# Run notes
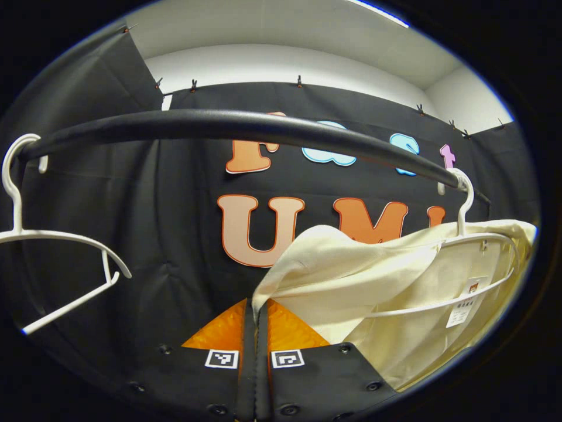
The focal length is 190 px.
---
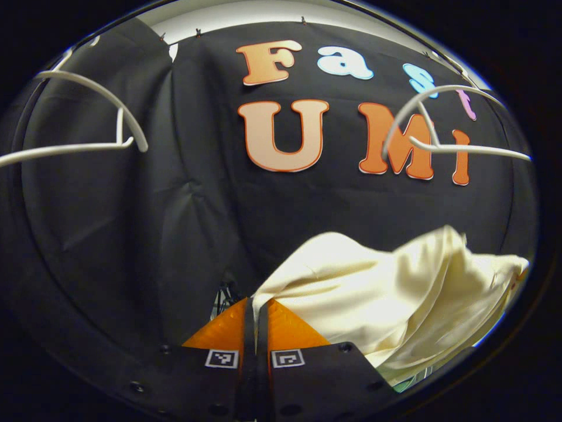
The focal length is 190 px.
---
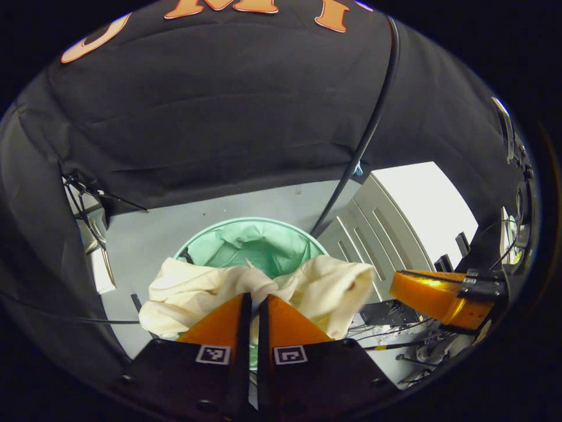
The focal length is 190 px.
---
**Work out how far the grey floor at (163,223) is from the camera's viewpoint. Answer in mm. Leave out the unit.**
786

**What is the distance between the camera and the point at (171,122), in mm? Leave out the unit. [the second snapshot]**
576

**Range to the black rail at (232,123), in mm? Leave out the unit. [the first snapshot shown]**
81

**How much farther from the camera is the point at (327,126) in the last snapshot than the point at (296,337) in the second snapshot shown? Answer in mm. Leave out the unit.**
584

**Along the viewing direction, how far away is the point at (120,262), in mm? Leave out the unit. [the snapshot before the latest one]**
373

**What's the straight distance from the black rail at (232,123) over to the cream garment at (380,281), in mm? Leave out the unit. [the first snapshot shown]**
185

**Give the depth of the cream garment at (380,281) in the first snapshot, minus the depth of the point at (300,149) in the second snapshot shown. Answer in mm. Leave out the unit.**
-428

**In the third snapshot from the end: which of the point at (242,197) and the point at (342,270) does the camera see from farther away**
point at (242,197)

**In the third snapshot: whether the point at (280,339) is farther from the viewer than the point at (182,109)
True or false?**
False

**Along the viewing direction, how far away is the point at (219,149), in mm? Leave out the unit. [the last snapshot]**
600

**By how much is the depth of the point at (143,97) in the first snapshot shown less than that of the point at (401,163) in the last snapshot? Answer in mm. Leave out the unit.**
594

